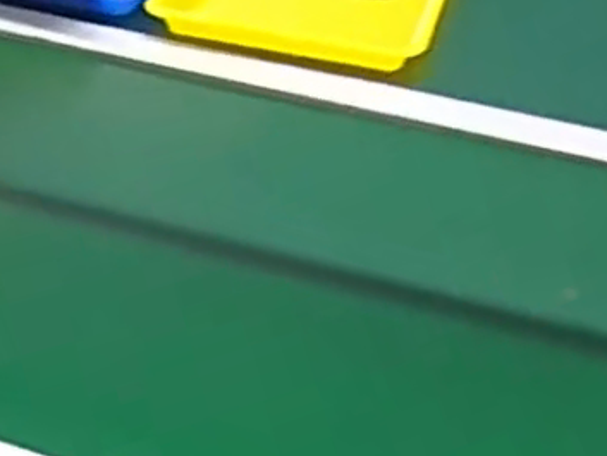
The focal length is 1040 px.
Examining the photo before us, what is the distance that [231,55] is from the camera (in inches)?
34.43

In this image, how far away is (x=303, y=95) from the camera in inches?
33.31

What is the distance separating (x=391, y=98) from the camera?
843 millimetres

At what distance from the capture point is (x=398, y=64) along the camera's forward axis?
0.886 meters

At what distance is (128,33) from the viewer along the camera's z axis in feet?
2.952

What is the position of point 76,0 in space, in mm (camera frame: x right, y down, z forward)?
(-201, -201, 907)

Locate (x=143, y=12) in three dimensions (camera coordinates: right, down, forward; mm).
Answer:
(-140, -189, 900)

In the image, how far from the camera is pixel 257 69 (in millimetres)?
861

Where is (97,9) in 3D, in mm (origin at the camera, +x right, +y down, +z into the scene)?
(-183, -194, 910)

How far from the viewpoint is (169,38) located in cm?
89.4

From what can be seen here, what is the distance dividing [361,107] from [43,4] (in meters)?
0.306

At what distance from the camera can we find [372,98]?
0.845 metres

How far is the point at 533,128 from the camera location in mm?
838

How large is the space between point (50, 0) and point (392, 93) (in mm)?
320
